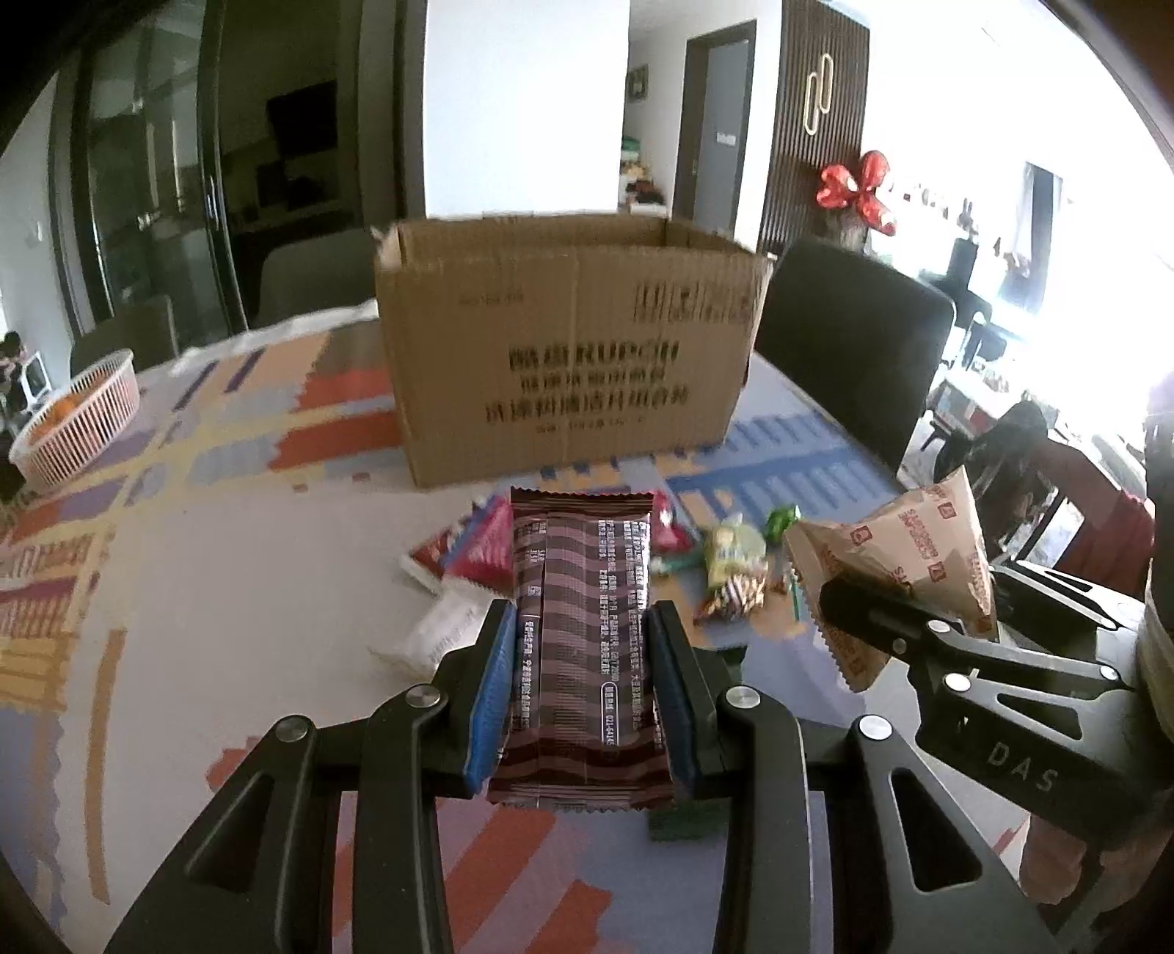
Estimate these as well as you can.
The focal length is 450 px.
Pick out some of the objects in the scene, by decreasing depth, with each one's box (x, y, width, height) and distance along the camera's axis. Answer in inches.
red balloon: [816, 150, 80, 86]; 68.7 in
dark chair: [252, 228, 124, 99]; 24.5 in
dark chair: [755, 239, 200, 234]; 23.9 in
green wrapped candy: [763, 504, 38, 42]; 10.0 in
pink snack packet: [650, 489, 49, 66]; 9.9 in
green wrapped candy: [705, 513, 63, 77]; 9.4 in
cardboard box: [376, 215, 395, 272]; 9.1 in
pink snack packet: [401, 499, 85, 95]; 9.0 in
pink snack packet: [444, 495, 70, 103]; 8.6 in
white snack packet: [368, 577, 132, 105]; 7.5 in

